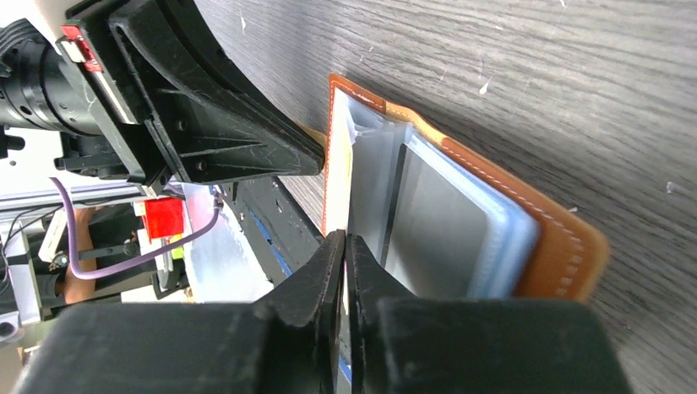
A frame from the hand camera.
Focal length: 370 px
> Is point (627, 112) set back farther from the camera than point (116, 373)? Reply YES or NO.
YES
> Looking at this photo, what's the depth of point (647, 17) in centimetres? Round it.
9 centimetres
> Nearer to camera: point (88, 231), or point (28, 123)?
point (28, 123)
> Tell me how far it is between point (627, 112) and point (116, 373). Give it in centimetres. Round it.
11 centimetres
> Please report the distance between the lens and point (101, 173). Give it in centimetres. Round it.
36 centimetres
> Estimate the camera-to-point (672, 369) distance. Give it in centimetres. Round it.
9 centimetres
